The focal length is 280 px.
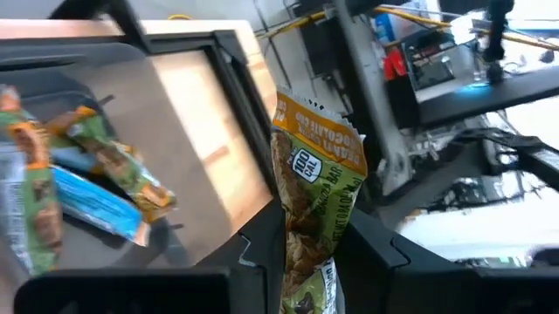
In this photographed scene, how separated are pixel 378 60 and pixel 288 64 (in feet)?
6.307

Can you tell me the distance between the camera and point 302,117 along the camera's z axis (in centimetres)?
8.4

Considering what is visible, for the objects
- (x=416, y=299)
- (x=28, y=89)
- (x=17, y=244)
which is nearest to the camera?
(x=416, y=299)

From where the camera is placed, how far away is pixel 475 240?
328.6 centimetres

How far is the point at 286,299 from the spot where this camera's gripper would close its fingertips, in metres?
0.033

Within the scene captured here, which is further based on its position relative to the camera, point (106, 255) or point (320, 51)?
point (320, 51)

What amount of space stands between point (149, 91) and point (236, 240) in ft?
0.751

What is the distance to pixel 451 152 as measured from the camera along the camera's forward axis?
1.628 ft

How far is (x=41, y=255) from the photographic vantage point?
0.181m

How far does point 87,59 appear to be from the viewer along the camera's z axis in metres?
0.213

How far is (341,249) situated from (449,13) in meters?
1.079

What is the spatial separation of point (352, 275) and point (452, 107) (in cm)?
75.0

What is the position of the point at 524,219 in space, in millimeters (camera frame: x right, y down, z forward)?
(2655, 653, 3061)

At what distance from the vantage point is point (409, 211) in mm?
471

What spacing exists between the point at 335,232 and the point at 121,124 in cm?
25.4

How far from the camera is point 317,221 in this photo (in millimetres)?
85

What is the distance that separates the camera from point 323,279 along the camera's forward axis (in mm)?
95

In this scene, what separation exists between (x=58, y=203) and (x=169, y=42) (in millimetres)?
236

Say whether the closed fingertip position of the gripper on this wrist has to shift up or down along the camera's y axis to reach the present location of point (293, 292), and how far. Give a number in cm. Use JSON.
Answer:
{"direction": "down", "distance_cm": 2.6}

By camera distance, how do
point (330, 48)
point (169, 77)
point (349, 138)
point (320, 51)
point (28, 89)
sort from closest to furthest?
point (349, 138) < point (28, 89) < point (169, 77) < point (330, 48) < point (320, 51)

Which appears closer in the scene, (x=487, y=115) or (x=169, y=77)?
(x=169, y=77)

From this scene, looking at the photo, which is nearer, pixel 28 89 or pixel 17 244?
pixel 17 244

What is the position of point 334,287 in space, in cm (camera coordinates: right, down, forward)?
(1.8, 4.4, 9.8)

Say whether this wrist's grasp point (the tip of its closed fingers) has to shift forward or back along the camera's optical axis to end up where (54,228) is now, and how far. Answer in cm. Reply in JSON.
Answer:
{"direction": "forward", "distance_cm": 7.8}

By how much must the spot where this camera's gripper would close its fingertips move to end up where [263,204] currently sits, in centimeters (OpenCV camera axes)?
(-4.0, 5.4, 35.2)

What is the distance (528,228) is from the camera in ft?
9.976

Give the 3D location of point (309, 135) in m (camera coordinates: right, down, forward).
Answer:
(0.008, -0.007, 0.082)
